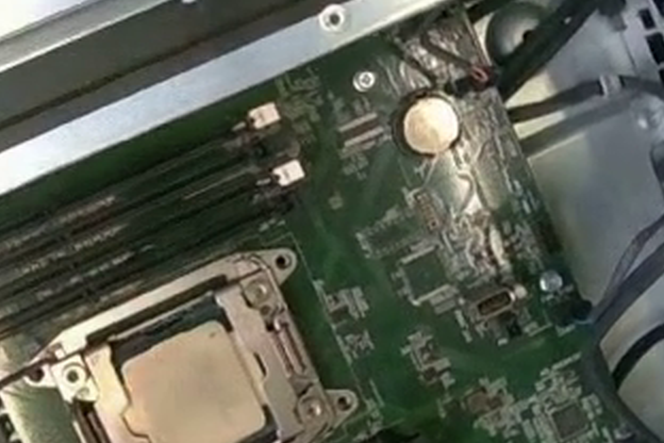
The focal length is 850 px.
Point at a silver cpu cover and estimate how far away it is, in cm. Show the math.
Position in the image: (192, 388)
Endpoints: (81, 439), (300, 339)
Apparent span = sqrt((300 - 81)^2 + (439 - 339)^2) = 241 px
Real span: about 8.3 cm
Depth = focal length * real span / apparent span = 850 * 8.3 / 241 = 29.3 cm
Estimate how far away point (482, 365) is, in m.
0.31
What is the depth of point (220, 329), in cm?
28.9
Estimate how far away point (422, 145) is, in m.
0.30
